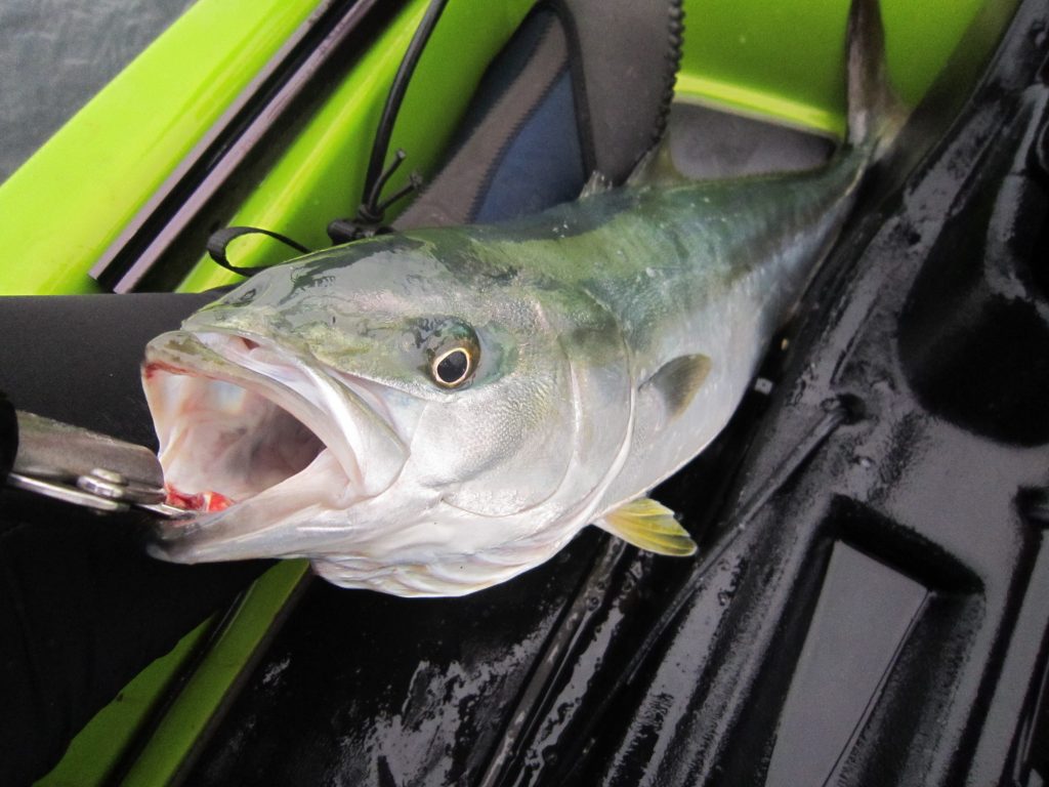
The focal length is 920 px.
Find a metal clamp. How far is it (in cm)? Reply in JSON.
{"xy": [87, 468], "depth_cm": 32.7}
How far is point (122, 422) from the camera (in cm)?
44.8
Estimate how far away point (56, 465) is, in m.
0.32
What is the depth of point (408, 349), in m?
0.37
